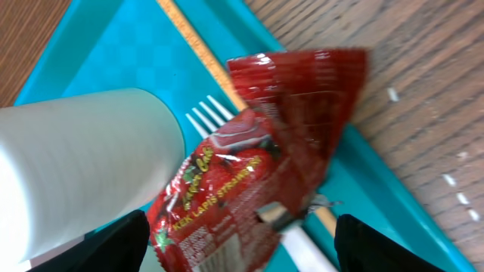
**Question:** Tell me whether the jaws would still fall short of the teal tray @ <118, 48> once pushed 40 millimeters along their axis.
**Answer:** yes

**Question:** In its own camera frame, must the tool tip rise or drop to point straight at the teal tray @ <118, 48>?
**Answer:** up

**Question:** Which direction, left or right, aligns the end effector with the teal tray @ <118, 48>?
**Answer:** left

